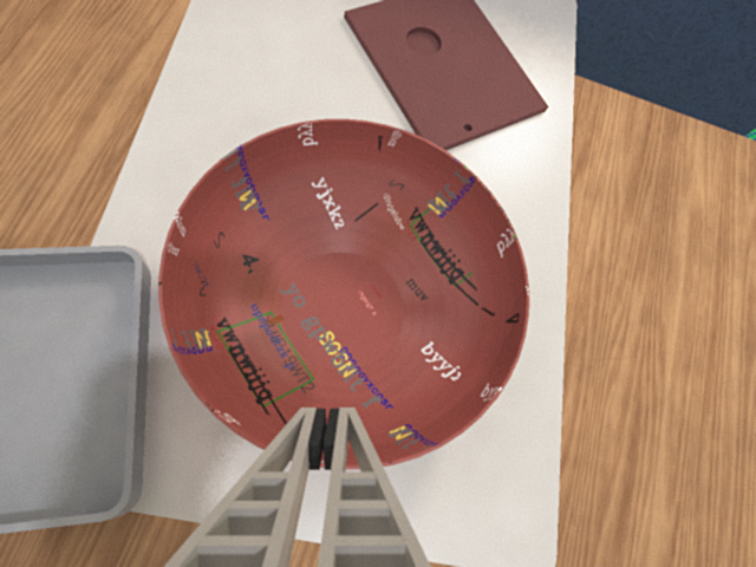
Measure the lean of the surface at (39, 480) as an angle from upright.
90 degrees
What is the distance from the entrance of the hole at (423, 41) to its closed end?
0.006 m
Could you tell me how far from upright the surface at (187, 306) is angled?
29 degrees
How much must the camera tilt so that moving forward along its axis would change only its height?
21 degrees
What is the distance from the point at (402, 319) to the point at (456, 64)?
0.254 m
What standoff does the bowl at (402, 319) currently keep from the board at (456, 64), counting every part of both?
0.067 m
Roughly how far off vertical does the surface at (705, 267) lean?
90 degrees
